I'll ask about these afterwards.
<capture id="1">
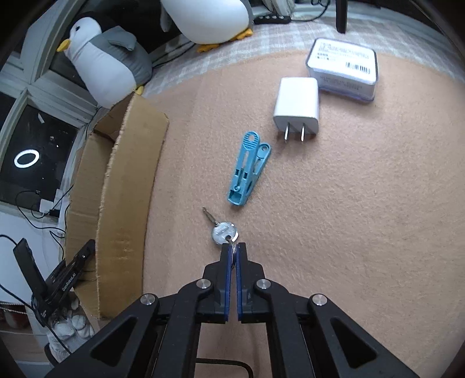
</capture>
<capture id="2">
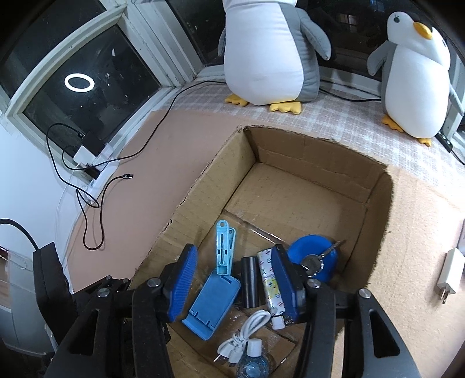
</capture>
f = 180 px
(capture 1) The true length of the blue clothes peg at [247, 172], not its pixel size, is 5 centimetres.
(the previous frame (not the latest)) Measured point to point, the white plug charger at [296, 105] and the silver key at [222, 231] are 11 centimetres apart.
